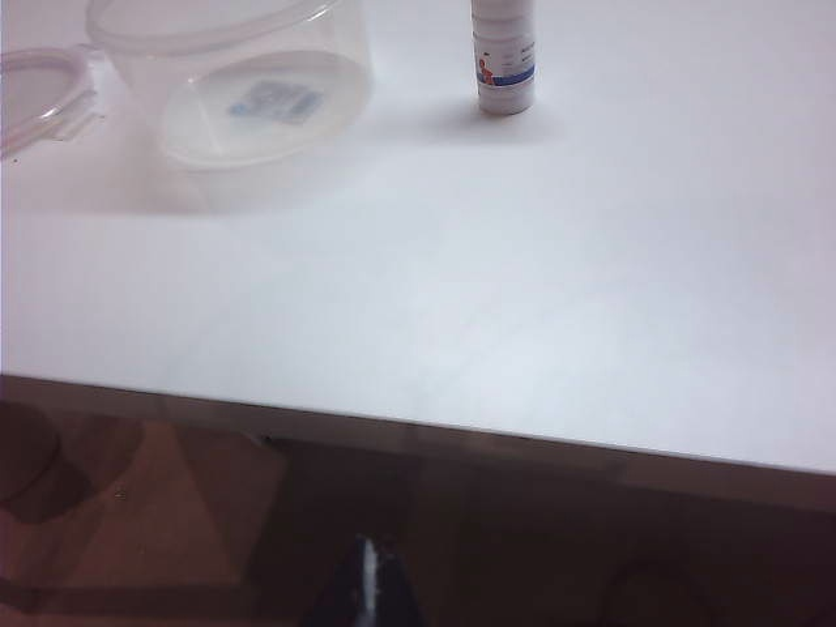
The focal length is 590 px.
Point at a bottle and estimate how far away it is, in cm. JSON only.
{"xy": [503, 22], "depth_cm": 30.2}
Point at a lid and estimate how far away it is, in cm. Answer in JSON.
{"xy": [47, 85], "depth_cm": 44.5}
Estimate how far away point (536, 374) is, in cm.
22.0
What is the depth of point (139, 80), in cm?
30.5
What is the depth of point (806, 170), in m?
0.274
